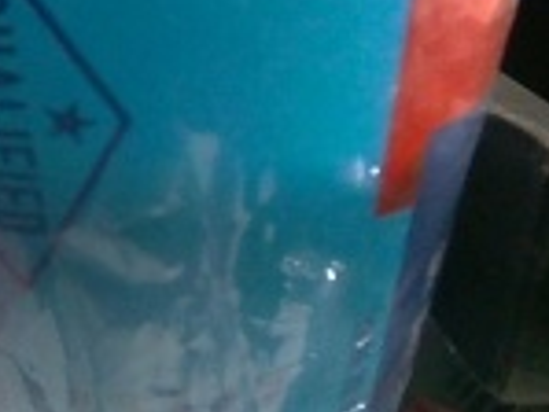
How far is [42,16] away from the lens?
5.2cm

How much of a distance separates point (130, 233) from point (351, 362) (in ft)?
0.100

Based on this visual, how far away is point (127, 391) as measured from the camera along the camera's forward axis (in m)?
0.075

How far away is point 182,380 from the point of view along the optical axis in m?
0.075

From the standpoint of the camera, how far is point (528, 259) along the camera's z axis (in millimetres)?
93

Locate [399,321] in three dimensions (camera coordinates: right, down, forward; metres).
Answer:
(0.012, 0.012, 0.088)

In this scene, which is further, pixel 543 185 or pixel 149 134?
pixel 543 185

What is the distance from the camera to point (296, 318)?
7.5 centimetres

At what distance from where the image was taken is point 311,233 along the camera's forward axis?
0.228 feet

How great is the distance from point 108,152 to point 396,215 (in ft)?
0.091

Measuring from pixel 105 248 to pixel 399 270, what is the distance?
3.0 centimetres

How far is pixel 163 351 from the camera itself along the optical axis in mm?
72

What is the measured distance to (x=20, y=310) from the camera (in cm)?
6.8

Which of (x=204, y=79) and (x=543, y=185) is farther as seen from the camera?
(x=543, y=185)

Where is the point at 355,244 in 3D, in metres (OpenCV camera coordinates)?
(0.007, 0.003, 0.073)

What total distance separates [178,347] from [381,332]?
0.022m

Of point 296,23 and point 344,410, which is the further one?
point 344,410

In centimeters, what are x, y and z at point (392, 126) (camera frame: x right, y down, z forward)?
(0.9, -0.6, 6.7)

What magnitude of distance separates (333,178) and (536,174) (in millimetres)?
32

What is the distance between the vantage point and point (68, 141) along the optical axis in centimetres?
5.8
